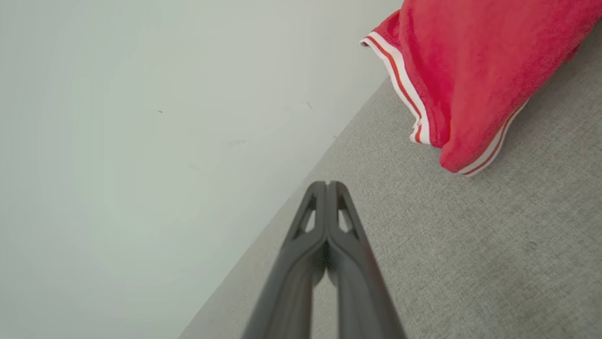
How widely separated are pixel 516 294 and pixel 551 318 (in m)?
0.017

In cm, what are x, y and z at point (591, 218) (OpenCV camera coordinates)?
(13.0, 2.2, 13.0)

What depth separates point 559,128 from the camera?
160 millimetres

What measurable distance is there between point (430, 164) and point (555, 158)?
82 millimetres

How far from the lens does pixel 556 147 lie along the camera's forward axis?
6.18 inches

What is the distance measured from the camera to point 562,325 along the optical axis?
124 mm

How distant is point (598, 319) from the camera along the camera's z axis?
0.378 feet

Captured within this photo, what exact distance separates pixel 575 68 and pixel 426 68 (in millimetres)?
88

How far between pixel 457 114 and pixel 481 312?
0.099m

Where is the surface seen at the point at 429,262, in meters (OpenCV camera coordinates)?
(0.079, 0.058, 0.194)

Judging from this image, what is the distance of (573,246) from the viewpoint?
0.132m

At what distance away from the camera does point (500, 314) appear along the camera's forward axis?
147 mm

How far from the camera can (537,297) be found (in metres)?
0.136

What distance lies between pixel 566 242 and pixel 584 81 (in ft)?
0.306

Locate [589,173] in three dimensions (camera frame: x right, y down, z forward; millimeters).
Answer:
(137, 2, 138)

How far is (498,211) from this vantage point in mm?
170

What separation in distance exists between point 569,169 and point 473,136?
2.13 inches

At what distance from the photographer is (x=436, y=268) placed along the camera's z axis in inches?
7.39
